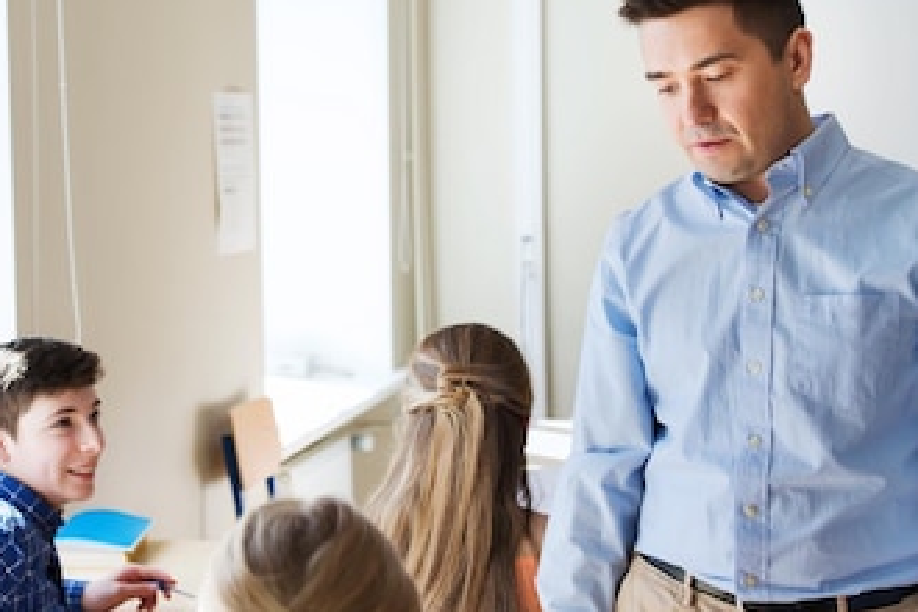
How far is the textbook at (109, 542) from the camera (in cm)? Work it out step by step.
Edge pixels: (54, 541), (147, 541)
Actual size ≈ 15.7 cm
Size in the image = 147 - 54 = 93 px
Focal length ≈ 1620 px
Distance from the camera = focal length * actual size / size in the image = 1620 * 15.7 / 93 = 273.5 cm
